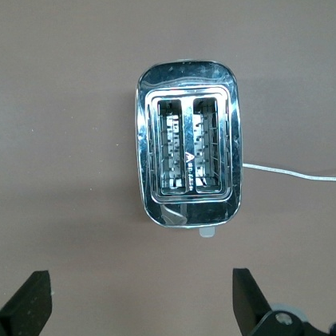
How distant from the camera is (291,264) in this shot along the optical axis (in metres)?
0.655

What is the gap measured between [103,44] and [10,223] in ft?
1.410

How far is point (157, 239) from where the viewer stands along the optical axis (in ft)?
2.159

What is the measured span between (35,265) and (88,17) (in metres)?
0.538

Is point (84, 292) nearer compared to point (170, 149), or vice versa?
point (170, 149)

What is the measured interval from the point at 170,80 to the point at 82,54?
0.273 m

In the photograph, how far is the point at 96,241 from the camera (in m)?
0.663

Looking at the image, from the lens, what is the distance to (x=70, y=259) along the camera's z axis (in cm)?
66.9

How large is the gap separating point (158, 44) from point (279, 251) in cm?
49.4

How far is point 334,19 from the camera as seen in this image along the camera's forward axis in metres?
0.598

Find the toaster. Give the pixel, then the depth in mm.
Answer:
[187,153], 456 mm

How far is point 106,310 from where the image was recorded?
0.680m

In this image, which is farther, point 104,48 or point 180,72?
point 104,48

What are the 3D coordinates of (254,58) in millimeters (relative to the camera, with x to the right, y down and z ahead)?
(171, -217, 610)

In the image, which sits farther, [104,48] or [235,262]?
[235,262]

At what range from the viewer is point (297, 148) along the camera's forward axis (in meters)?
0.627

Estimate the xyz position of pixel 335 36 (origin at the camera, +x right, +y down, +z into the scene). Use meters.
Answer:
(0.328, -0.258, 0.601)

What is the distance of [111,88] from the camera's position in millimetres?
626
